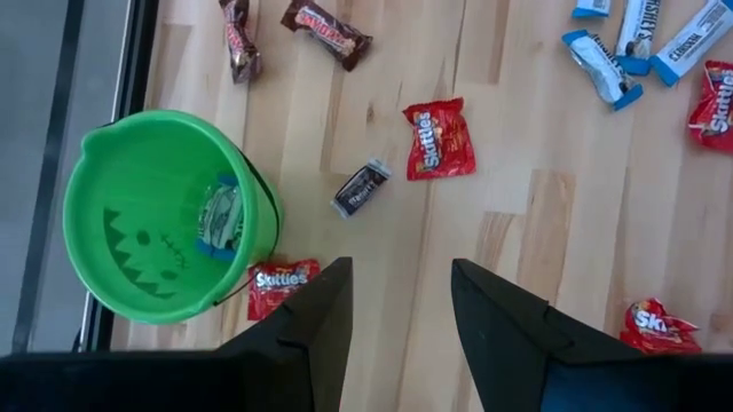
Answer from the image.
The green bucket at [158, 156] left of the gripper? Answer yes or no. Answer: yes
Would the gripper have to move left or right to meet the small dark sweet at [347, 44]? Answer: left
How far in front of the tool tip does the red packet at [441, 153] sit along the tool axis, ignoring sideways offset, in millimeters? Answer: 275 mm
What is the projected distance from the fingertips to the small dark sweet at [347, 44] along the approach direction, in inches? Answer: 12.7 in
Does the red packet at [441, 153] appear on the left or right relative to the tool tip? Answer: right
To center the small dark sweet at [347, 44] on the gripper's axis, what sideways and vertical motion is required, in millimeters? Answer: left by 34 mm; up by 86 mm
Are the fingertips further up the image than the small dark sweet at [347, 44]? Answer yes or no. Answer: no
